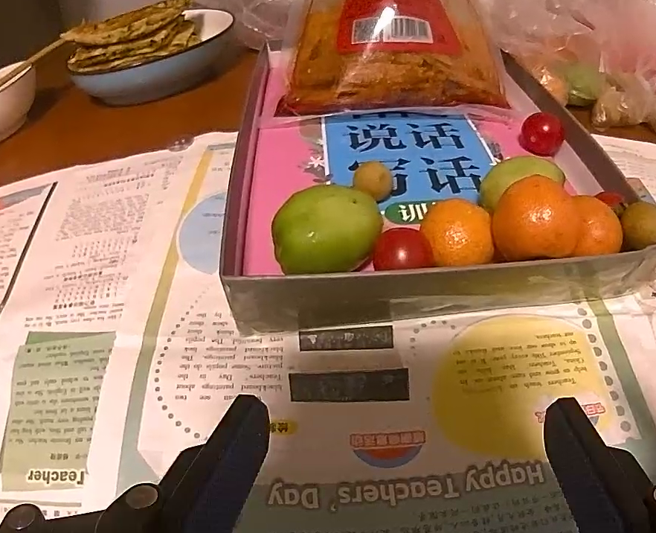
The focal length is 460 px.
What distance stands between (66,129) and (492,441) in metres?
0.441

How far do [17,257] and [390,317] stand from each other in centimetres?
25.2

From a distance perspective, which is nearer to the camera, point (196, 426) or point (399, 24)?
point (196, 426)

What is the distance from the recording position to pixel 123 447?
0.176 m

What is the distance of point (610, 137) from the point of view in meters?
0.339

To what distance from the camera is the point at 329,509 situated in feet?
0.518

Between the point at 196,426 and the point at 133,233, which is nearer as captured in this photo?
the point at 196,426

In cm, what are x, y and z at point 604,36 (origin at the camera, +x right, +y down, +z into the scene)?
(23.0, -20.6, 31.1)

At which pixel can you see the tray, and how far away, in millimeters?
(443, 290), 196 millimeters

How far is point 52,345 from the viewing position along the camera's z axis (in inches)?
8.41

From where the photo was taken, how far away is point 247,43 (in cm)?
46.7

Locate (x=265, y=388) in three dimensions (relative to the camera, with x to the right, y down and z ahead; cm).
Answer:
(-2.8, 5.3, 19.5)

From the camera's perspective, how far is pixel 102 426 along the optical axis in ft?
0.599

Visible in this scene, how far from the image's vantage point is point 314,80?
332mm

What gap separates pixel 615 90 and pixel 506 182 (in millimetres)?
241

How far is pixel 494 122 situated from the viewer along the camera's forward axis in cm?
33.0

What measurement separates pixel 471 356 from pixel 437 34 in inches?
9.62
